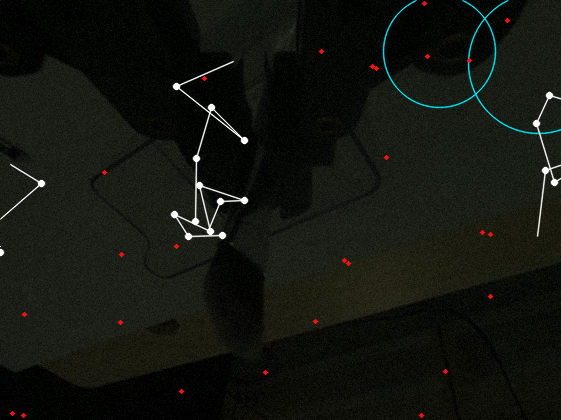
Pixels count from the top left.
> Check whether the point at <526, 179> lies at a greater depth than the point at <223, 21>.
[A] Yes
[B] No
[A]
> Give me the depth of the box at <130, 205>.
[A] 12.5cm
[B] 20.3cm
[B]
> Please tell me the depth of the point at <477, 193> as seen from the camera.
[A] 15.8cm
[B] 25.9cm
[B]
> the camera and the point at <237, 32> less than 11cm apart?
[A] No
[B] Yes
[A]
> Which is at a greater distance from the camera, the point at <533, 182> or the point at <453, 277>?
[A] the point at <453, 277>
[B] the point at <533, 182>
[A]
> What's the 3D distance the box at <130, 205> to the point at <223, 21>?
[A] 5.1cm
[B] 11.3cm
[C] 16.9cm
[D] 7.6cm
[B]
